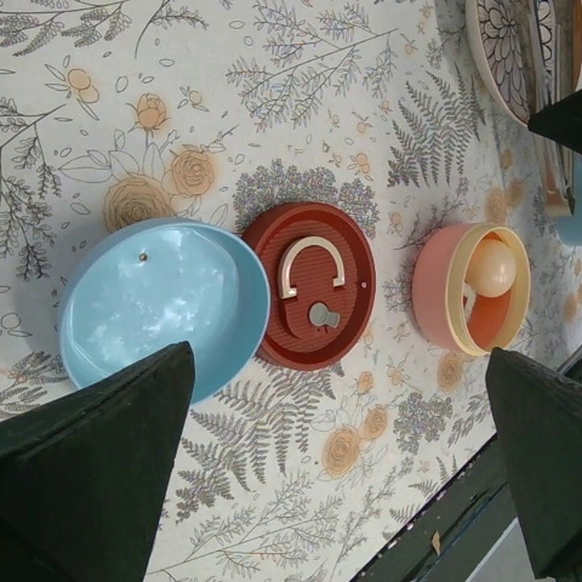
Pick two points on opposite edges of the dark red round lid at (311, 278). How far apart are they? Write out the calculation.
Real size: about 11.3 cm
Opposite edges: (302, 203), (322, 366)
Size in the image = sqrt((322 - 302)^2 + (366 - 203)^2) = 164 px
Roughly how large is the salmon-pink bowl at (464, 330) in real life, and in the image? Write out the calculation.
Real size: about 11.0 cm
Opposite edges: (471, 223), (471, 354)
Size in the image = 354 - 223 = 131 px
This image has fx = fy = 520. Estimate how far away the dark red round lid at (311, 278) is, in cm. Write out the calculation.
Distance from the camera = focal length * real size / size in the image = 520 * 11.3 / 164 = 35.8 cm
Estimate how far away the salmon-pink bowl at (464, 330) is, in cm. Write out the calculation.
Distance from the camera = focal length * real size / size in the image = 520 * 11.0 / 131 = 43.7 cm
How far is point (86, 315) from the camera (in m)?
0.262
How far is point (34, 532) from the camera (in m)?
0.075
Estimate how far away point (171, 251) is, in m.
0.278
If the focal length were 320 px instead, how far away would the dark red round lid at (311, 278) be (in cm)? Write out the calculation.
Distance from the camera = focal length * real size / size in the image = 320 * 11.3 / 164 = 22.0 cm
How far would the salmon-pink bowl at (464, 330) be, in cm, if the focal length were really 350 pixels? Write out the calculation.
Distance from the camera = focal length * real size / size in the image = 350 * 11.0 / 131 = 29.4 cm
